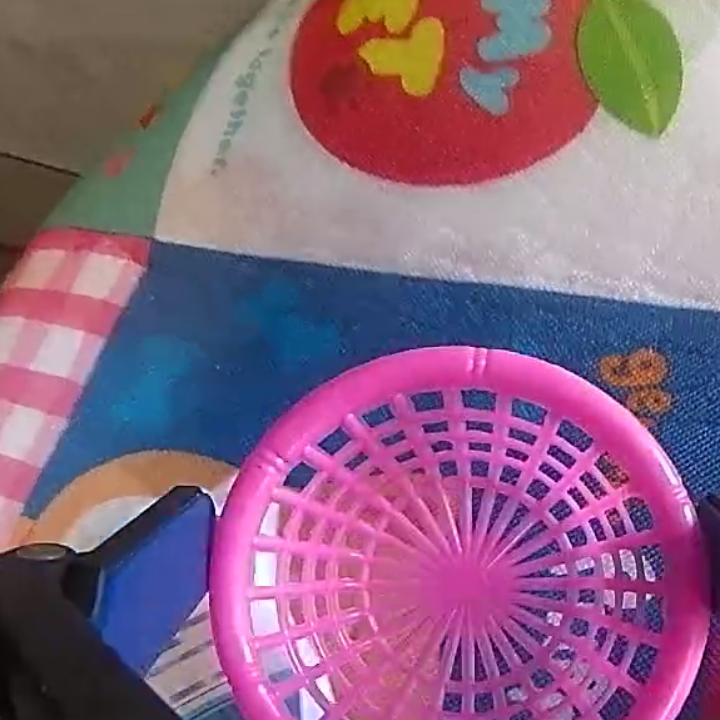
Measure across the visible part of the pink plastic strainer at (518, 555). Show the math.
Actual size ≈ 7.1 cm
Opposite edges: (213, 555), (704, 555)
Size in pixels = 704 - 213 = 491 px
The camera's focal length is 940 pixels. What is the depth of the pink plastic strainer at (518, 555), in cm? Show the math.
Distance = focal length * actual size / size in pixels = 940 * 7.1 / 491 = 13.6 cm
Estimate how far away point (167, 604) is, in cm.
11.5
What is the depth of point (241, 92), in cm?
32.4
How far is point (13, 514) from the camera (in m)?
0.259
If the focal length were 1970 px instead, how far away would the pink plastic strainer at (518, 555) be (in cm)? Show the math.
Distance = focal length * actual size / size in pixels = 1970 * 7.1 / 491 = 28.5 cm
